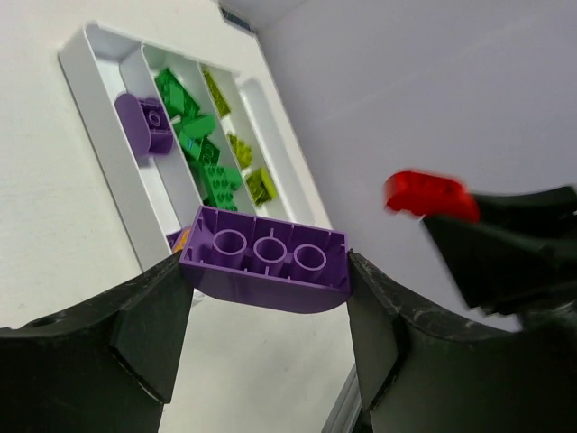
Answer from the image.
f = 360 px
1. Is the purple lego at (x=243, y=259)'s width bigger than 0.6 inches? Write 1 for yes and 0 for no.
1
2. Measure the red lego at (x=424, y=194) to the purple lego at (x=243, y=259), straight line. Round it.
6 inches
